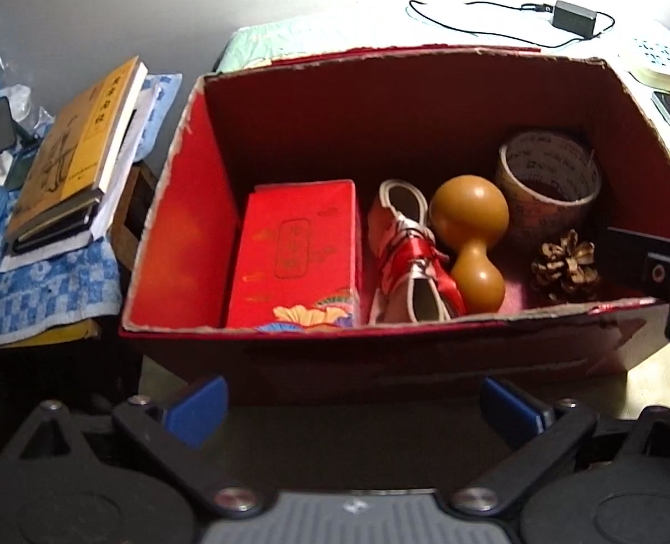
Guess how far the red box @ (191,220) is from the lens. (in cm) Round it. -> approx. 24 cm
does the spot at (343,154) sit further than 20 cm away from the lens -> yes
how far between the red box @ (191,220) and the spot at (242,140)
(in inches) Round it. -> approx. 4 in
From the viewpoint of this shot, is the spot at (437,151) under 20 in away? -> yes
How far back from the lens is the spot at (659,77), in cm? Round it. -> approx. 37 cm
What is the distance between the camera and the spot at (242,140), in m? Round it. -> approx. 0.30 m
